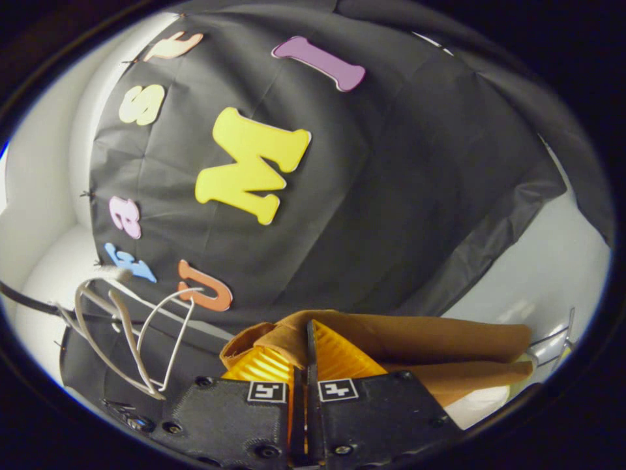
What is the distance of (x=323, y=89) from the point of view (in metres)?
0.494

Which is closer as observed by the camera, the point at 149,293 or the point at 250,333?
the point at 250,333

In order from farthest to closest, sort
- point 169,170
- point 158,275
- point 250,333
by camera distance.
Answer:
point 158,275 → point 169,170 → point 250,333

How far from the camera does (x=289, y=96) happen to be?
49.9 cm

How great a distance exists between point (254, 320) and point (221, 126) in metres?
0.843

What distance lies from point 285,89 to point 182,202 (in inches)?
21.71

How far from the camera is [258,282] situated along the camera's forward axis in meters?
0.730

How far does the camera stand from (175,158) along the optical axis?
550mm

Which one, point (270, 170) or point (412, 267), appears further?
point (412, 267)

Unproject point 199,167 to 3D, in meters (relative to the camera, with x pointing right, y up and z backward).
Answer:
(-0.364, 0.253, -0.570)

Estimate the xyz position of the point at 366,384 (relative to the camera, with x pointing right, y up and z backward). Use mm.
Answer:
(23, -67, -61)

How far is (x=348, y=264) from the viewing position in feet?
2.410

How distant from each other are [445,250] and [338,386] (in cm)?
87.4

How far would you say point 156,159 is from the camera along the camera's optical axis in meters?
0.542

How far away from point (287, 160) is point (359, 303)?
2.208 feet

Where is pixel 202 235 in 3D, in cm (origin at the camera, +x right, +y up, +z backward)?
(-39.5, -0.2, -67.1)

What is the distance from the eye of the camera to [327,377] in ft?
0.243

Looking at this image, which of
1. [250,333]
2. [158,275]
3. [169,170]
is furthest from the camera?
[158,275]

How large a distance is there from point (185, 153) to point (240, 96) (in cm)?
28.1

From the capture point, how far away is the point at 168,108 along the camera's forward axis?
0.469m

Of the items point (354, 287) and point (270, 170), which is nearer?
point (270, 170)

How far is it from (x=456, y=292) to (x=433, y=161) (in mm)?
620

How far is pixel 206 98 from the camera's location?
0.477 metres
